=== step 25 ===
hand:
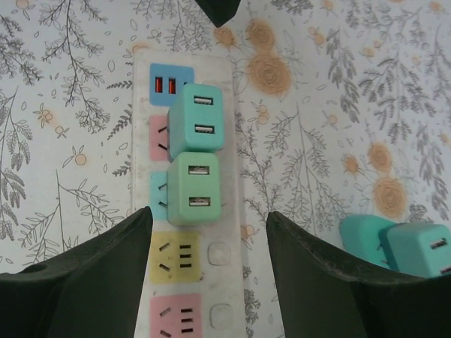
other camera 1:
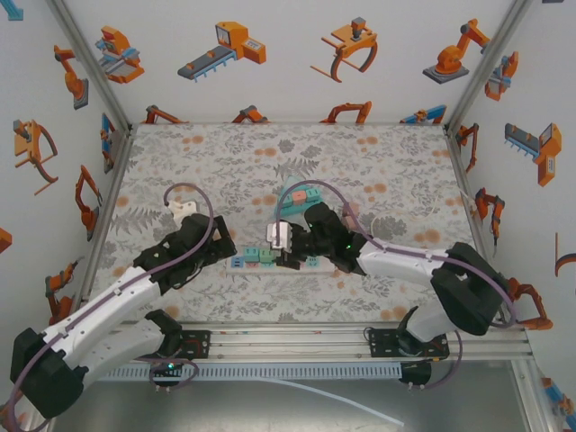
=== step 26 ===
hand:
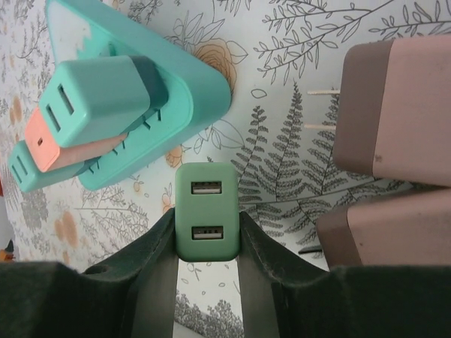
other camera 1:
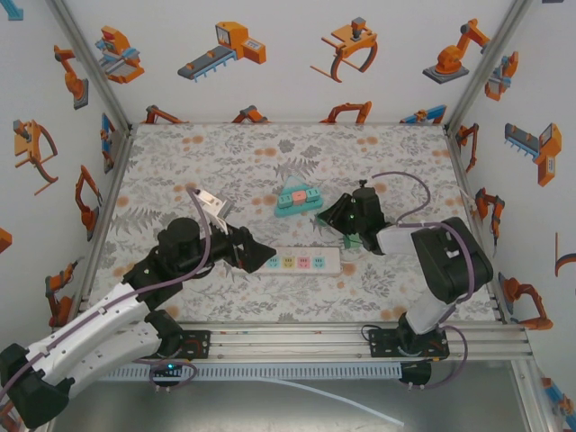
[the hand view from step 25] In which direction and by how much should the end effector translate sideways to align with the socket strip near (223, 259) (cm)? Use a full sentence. The left-right offset of the socket strip near (223, 259) with respect to the end effector is 1.0 cm right.
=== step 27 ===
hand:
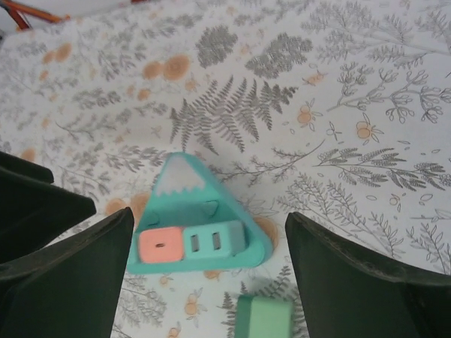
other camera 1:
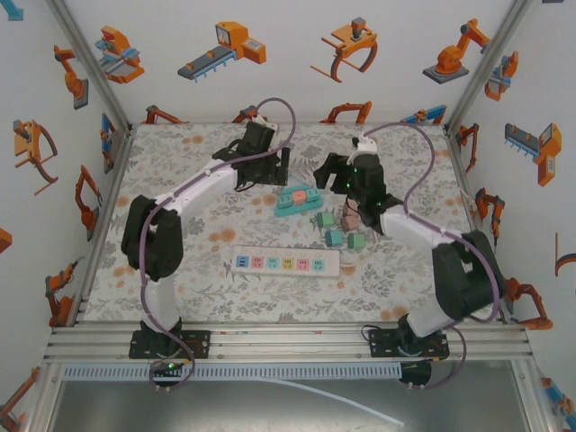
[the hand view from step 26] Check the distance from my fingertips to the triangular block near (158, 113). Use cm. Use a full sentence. The Euclidean distance from the gripper fingertips to the triangular block near (158, 113) is 6.0 cm.
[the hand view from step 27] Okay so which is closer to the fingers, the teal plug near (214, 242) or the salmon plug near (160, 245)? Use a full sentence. If you compare the teal plug near (214, 242) and the salmon plug near (160, 245), the one nearest the gripper jaws is the teal plug.
